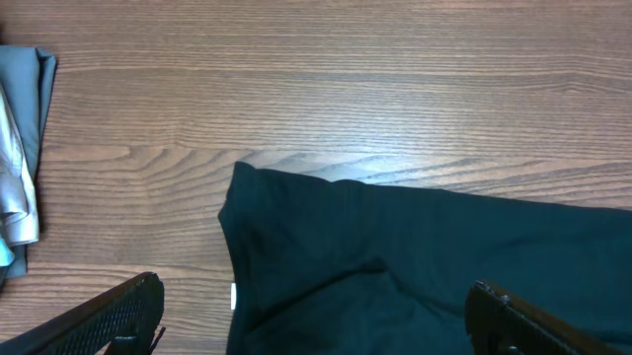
Give the depth of the surface at [219, 77] relative to the camera.
35.2 cm
Range to the surface at [133, 153]?
33.8 cm
What depth would a depth sensor at the camera report for the surface at [499, 304]?
7.9 cm
So how far away from us is the surface at [275, 139] in this picture?
34.4 cm
